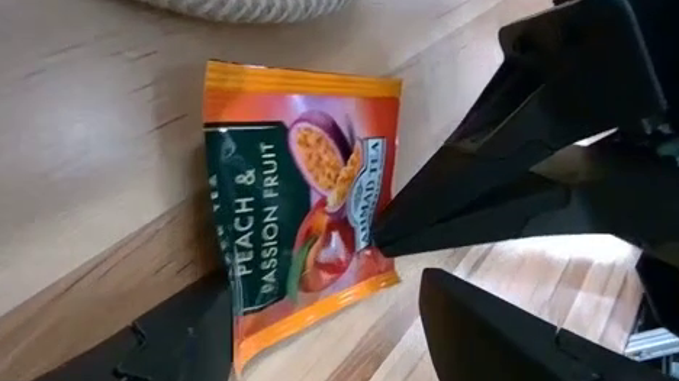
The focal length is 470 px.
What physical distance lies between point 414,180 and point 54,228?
90mm

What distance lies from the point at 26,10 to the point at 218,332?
5.9 cm

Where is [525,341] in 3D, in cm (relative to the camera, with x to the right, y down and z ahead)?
(2.8, 2.3, 7.3)

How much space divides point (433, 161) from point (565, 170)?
3.3cm

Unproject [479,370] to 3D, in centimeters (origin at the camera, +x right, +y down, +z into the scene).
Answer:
(2.4, 3.1, 8.2)

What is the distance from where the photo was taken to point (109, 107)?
69 mm

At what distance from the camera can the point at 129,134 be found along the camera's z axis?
0.072 m

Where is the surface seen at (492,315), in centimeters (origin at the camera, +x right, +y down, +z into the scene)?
(2.6, 2.2, 8.3)

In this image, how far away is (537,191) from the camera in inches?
4.90

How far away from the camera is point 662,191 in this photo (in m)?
0.119

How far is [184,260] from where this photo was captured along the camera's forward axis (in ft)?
0.267

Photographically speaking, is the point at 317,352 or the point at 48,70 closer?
the point at 48,70

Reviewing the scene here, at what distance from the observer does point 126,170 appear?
72 millimetres

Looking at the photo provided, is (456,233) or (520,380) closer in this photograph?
(520,380)

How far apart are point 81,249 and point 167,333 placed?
0.018 metres

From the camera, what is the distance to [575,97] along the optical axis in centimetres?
11.7

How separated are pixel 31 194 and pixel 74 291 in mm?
16

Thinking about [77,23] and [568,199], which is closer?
[77,23]

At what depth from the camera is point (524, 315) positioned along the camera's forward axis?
84 mm

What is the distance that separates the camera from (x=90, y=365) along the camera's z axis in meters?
0.057

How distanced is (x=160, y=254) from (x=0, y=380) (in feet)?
0.095
